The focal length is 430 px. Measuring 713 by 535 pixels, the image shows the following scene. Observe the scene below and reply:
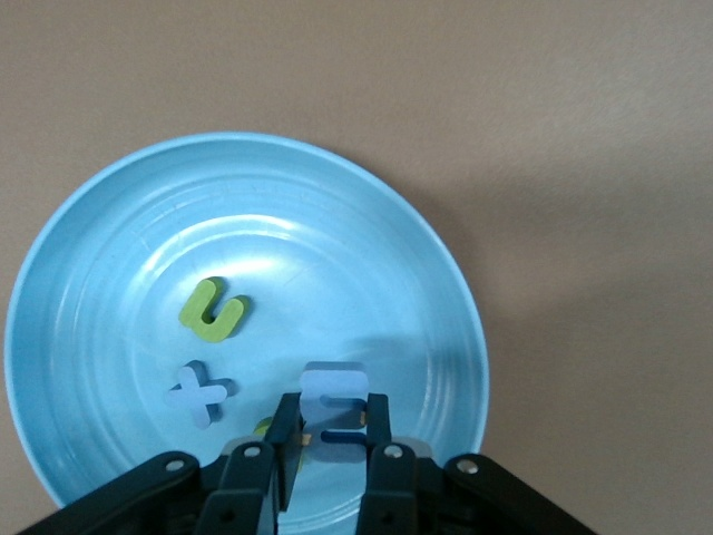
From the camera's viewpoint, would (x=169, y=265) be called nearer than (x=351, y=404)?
No

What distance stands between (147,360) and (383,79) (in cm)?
16.3

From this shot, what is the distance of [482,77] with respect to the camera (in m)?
0.178

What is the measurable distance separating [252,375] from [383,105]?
0.131m

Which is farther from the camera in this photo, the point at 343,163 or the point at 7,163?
the point at 7,163

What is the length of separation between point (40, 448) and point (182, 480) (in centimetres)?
12.6

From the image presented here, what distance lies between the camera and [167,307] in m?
0.194

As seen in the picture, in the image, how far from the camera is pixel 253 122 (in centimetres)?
18.6

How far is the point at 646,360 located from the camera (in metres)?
0.189

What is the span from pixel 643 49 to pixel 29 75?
0.261 metres

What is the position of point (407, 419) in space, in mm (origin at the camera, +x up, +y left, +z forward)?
(-65, -21, 189)

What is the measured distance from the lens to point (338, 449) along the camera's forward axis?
15.1 centimetres

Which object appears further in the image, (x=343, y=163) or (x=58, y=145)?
(x=58, y=145)

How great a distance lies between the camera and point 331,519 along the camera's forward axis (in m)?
0.195

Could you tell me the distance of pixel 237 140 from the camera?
160 millimetres

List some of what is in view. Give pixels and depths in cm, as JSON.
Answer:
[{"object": "blue plate", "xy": [100, 223], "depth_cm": 18.1}, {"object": "pale blue letter", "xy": [332, 407], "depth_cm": 14.9}, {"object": "yellow-green letter", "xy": [210, 329], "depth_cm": 18.4}]

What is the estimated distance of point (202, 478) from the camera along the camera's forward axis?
113 mm

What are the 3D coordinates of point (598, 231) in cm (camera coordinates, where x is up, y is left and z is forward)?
(1.8, -10.2, 18.3)
